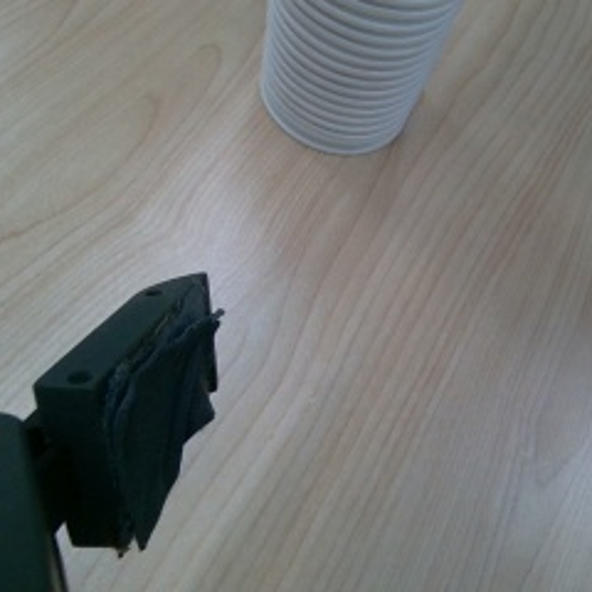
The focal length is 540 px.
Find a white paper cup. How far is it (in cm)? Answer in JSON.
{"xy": [351, 50], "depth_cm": 19.4}
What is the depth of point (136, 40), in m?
0.243
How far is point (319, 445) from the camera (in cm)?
19.4
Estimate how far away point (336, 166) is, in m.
0.244
